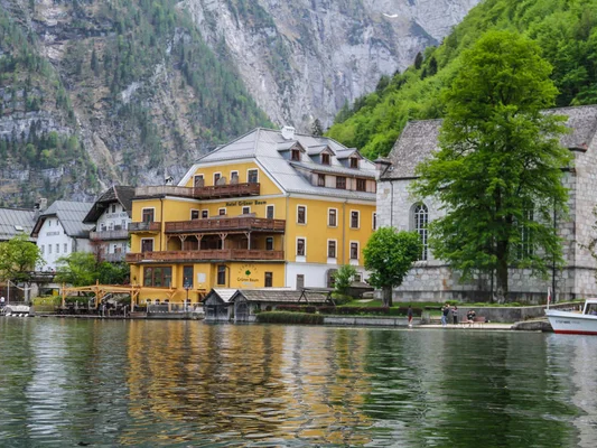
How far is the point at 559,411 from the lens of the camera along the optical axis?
19.8m

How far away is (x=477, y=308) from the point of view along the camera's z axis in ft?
209

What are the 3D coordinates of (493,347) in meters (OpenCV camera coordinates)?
(7.04, 4.47, 40.14)

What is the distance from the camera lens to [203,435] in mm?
16340

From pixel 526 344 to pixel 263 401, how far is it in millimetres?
24736

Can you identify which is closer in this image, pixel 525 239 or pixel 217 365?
pixel 217 365

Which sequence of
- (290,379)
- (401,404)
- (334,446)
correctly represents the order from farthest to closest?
(290,379), (401,404), (334,446)

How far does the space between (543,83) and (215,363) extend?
41265mm

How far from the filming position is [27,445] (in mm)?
15459

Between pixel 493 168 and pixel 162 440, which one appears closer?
pixel 162 440

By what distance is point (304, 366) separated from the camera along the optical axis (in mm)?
28766

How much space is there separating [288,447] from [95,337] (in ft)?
100

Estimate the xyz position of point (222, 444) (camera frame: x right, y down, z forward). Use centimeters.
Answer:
(-107, 309, 1560)

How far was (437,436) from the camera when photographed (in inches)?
660

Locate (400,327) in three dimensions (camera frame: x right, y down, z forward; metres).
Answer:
(5.63, 5.72, 61.39)

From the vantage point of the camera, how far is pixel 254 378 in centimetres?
2501

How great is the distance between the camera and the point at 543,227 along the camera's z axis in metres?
64.9

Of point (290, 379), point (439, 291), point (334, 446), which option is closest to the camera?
point (334, 446)

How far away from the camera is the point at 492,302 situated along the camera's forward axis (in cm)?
6816

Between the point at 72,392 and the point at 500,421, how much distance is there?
8361 millimetres

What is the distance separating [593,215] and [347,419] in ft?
190

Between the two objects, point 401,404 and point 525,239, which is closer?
point 401,404

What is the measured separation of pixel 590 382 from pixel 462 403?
19.5 ft
